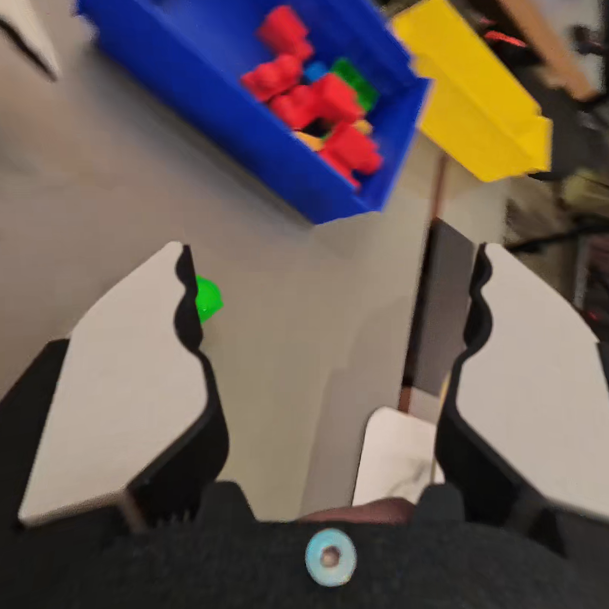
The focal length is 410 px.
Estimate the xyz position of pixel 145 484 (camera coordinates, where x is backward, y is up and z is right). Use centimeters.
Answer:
(-6.5, -2.6, -2.3)

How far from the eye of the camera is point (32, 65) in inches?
13.15

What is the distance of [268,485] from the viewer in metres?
0.40

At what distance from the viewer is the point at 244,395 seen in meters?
0.40

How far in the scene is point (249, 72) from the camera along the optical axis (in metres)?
0.44

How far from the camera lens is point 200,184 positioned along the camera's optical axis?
401 mm

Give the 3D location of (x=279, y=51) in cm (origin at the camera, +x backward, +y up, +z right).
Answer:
(-45.7, 29.3, -2.8)

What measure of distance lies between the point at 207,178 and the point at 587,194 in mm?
2778

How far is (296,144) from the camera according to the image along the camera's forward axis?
1.146ft

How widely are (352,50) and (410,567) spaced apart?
530 mm

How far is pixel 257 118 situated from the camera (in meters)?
0.34

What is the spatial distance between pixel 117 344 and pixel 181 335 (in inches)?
0.49

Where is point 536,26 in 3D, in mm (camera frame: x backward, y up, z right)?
(-567, 422, 352)

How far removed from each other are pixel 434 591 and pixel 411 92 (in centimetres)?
52.7

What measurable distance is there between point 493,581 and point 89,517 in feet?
0.17

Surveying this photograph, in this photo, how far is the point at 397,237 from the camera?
1.786ft

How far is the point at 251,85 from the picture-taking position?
42.3 cm
